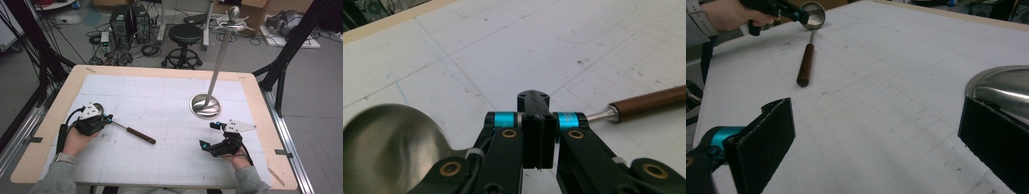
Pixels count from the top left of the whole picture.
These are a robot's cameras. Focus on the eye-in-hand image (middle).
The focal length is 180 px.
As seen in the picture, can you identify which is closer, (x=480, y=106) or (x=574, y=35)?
(x=480, y=106)

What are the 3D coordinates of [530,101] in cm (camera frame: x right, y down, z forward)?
(0.8, 0.2, 8.6)

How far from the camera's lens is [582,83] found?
0.175 metres

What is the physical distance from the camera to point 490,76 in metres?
0.189

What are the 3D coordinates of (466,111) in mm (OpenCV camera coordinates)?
(-45, 14, 164)

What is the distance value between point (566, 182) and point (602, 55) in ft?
0.564

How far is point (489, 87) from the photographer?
180 mm

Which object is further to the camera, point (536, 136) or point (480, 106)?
point (480, 106)

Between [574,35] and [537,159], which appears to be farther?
[574,35]

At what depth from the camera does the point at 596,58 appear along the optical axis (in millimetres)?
195

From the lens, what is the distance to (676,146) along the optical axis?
132 mm

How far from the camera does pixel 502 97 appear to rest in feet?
0.562

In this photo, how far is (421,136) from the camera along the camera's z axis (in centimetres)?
13.6

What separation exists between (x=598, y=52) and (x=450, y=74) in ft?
0.561

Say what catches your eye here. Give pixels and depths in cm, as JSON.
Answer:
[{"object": "steel bowl", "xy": [387, 141], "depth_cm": 12.6}]

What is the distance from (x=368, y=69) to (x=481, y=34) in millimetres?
145

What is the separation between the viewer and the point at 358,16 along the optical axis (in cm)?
122.2

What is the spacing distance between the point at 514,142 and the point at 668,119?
152mm
